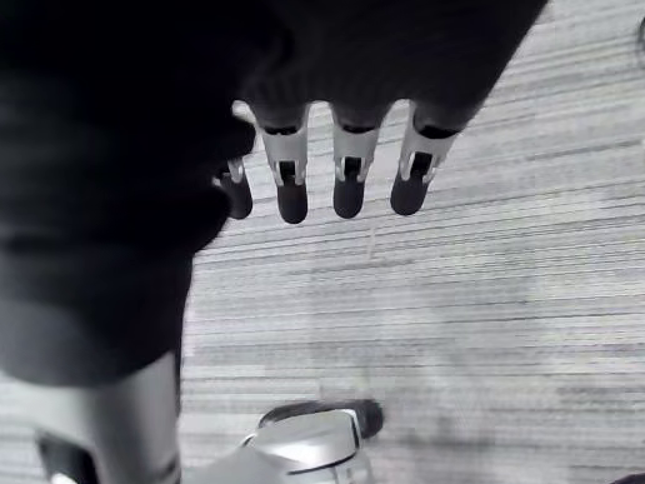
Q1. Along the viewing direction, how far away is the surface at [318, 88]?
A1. 7.8 cm.

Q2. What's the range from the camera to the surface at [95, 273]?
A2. It's about 5.1 cm away.

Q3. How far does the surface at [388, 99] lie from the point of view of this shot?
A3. 8.9 cm from the camera.

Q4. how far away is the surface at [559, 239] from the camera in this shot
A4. 49.5 cm or so.

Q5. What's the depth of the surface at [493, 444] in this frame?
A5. The camera is 47.4 cm from the surface at [493, 444].

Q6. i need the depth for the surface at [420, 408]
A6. I'd estimate 50.5 cm.

